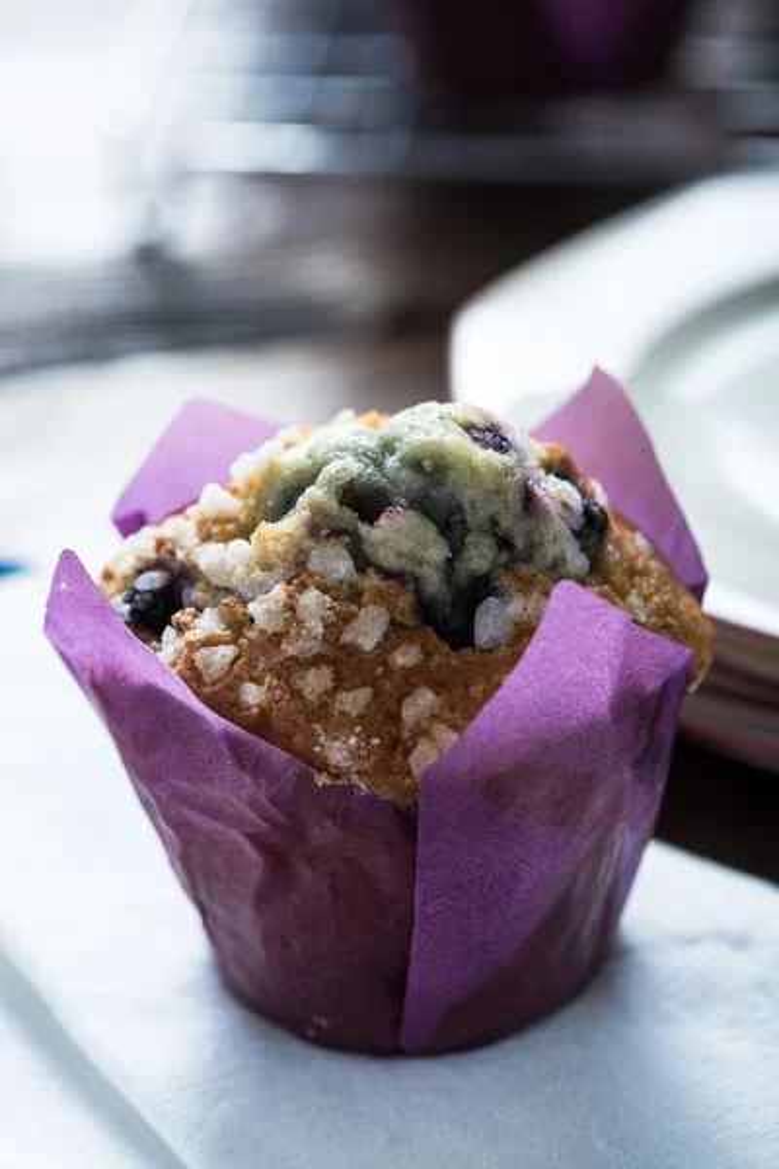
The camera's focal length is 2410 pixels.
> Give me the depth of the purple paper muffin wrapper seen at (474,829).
29.5 centimetres
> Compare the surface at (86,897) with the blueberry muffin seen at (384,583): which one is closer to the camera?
the blueberry muffin seen at (384,583)
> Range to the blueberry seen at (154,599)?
31.0 centimetres
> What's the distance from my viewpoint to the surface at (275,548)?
30.3 centimetres
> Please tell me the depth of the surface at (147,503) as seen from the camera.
34.2 centimetres
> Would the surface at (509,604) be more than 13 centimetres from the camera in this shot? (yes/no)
yes
